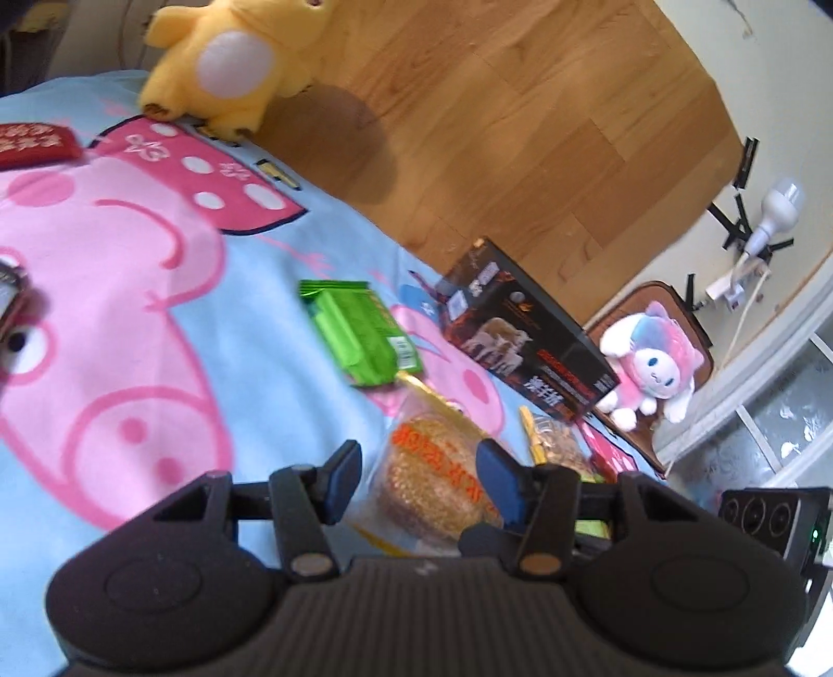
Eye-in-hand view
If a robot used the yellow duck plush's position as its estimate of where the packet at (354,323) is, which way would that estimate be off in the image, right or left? left
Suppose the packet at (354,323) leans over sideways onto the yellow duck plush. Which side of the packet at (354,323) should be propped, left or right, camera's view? left
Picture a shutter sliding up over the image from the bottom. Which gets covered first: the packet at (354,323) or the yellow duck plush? the packet
